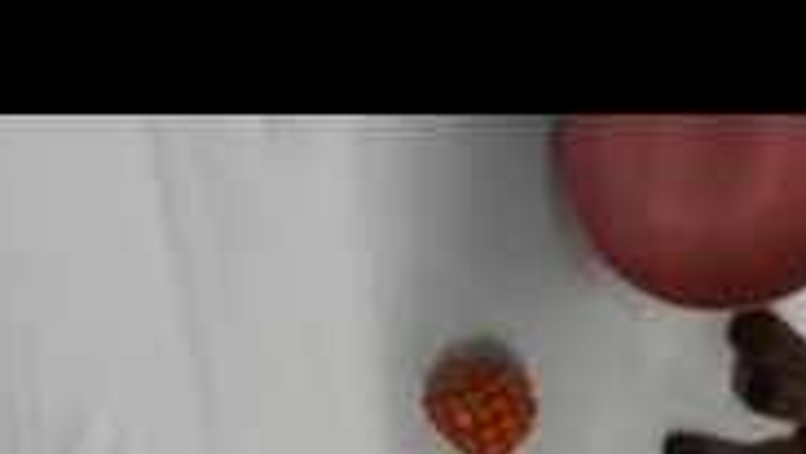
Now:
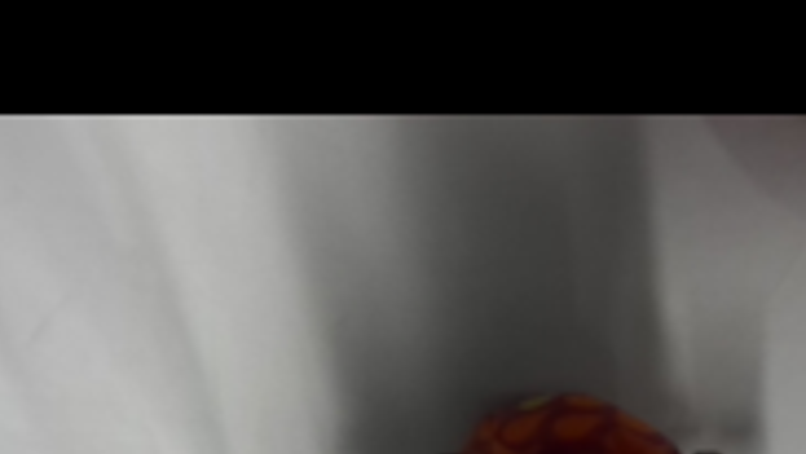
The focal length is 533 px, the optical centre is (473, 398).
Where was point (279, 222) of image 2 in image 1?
[360, 258]
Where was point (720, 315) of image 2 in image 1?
[561, 330]
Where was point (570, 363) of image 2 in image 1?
[488, 343]
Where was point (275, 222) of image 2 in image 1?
[358, 257]
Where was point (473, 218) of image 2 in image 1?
[450, 269]
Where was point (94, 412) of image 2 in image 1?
[255, 333]
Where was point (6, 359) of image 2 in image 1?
[218, 302]
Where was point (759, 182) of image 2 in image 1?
[584, 272]
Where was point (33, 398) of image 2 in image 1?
[226, 322]
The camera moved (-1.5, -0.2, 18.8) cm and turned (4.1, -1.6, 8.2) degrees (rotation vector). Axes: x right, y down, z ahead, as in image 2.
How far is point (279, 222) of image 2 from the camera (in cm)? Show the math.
In image 1: (360, 258)
Lens distortion: small
Without the rotation = (360, 258) rotated by (-4.1, 1.6, -8.2) degrees = (361, 315)
Shift in y = 315 - 222 = 93 px
Pixels from centre = 315 - 398 = -83 px
Depth = (focal length · move down - pixels from centre · move ahead) / shift = (533 · (-0.2) - (-83) · 18.8) / 93 = (-106.6 - (-1560.4)) / 93 = 1453.8 / 93 = 15.6 cm
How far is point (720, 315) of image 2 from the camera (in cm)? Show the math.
In image 1: (561, 330)
Lens distortion: small
Without the rotation = (561, 330) rotated by (-4.1, 1.6, -8.2) degrees = (568, 355)
Shift in x = 568 - 720 = -152 px
Pixels from centre = 568 - 473 = 95 px
Depth = (focal length · move right - pixels from centre · move ahead) / shift = (533 · (-1.5) - 95 · 18.8) / (-152) = (-799.5 - 1786) / (-152) = -2585.5 / (-152) = 17.0 cm
